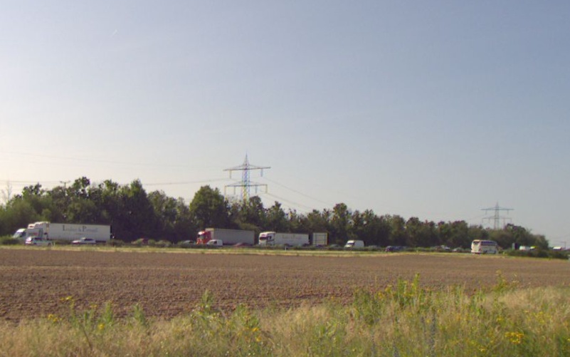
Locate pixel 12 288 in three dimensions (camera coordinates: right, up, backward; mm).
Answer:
(-5948, -2290, -14605)

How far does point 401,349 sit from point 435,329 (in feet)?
2.53

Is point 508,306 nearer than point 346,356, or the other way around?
point 346,356

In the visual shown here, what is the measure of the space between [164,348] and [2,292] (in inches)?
318

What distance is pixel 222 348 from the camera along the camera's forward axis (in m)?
6.88

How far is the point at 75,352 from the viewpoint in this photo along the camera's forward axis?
21.3 ft

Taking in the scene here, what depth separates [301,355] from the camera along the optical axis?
24.1ft

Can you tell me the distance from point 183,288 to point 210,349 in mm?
10092

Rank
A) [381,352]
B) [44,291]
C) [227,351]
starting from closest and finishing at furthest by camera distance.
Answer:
[227,351], [381,352], [44,291]

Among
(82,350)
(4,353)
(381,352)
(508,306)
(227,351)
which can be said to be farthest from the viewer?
(508,306)

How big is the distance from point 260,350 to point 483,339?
3.72 metres

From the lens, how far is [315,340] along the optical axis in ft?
25.0

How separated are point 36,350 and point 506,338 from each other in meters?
6.70

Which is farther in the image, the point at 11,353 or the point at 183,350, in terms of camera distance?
the point at 183,350

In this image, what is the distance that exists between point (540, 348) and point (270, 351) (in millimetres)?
4331

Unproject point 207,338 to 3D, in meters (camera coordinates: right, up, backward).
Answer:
(-0.84, -1.66, -7.55)

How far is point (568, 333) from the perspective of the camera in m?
11.5

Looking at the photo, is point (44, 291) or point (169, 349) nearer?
point (169, 349)

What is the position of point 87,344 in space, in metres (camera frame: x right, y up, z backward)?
(-1.92, -1.55, -6.62)

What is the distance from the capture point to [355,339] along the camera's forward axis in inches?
337

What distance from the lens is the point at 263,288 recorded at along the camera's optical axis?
60.8ft

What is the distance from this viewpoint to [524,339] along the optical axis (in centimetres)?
981

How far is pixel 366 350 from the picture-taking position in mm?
7788
